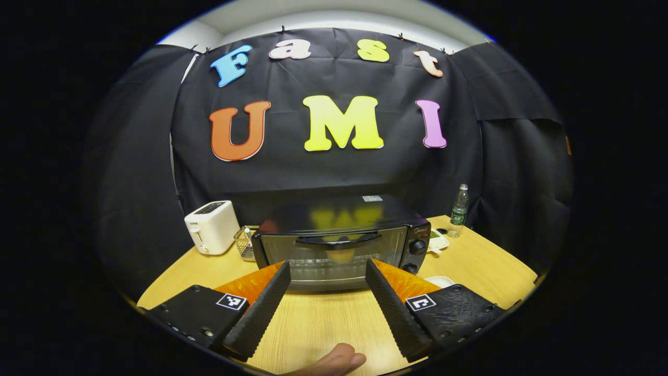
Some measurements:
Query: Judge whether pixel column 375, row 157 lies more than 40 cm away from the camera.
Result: yes
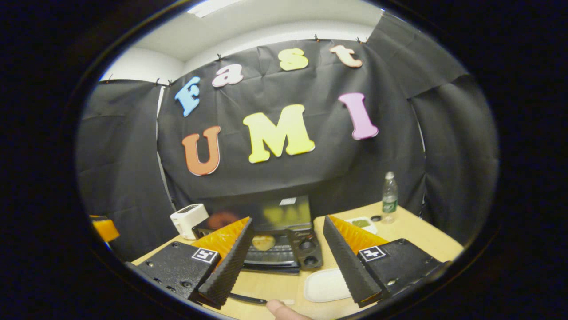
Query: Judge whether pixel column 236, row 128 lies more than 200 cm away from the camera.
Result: no
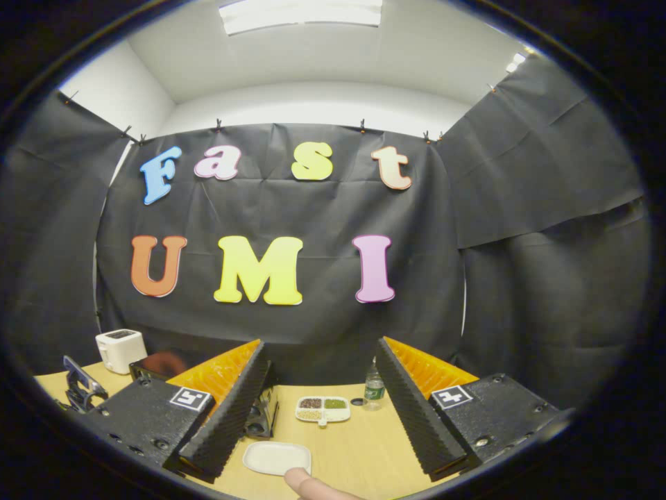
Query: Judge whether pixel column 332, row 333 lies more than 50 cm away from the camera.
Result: yes
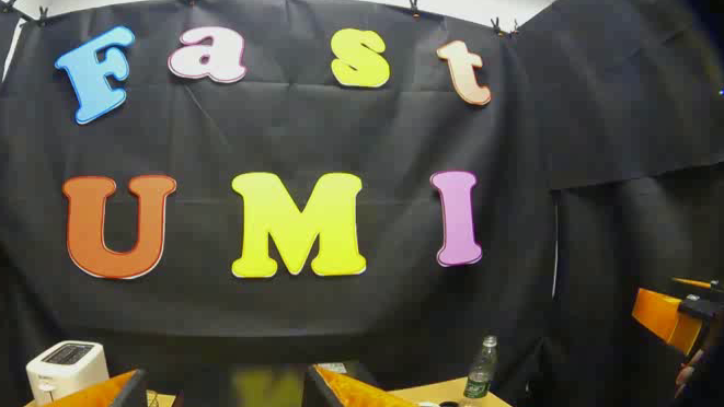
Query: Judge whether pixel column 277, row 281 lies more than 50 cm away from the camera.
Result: yes
